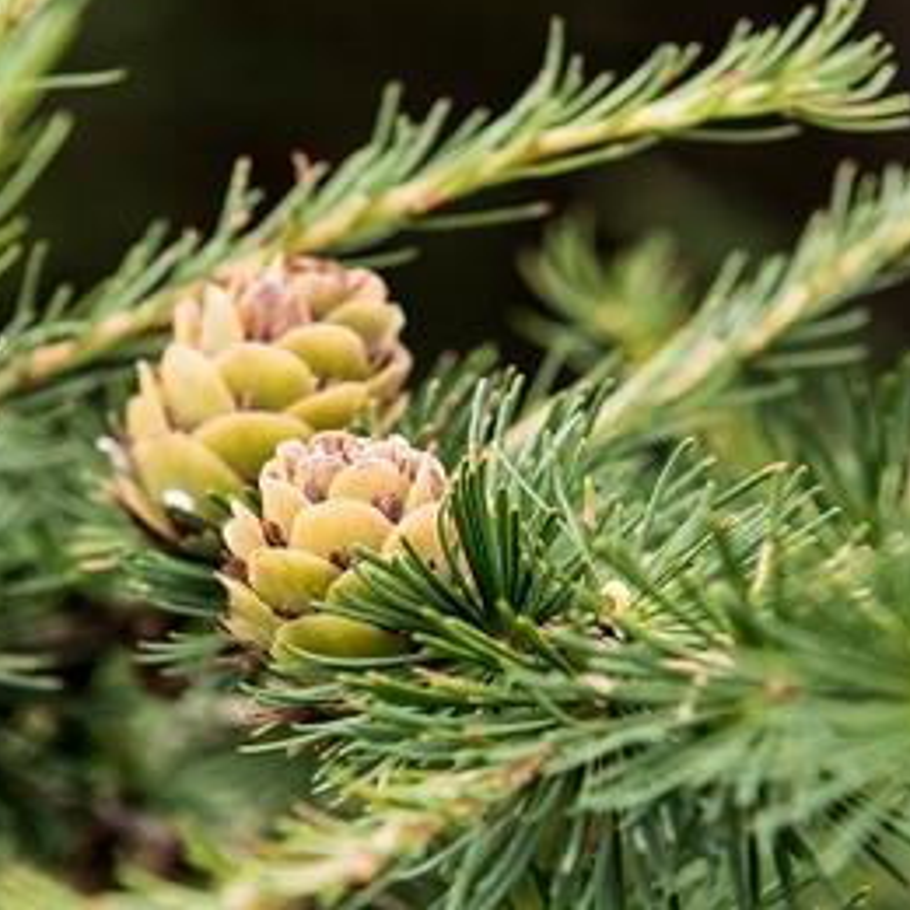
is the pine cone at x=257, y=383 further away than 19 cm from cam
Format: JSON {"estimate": true}
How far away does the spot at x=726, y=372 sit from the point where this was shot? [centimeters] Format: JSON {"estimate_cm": 33.1}
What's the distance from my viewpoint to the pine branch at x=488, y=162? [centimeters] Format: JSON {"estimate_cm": 31.1}
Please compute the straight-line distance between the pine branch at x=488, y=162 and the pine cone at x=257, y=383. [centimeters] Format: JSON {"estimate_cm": 3.6}
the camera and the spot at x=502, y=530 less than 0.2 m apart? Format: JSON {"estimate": false}
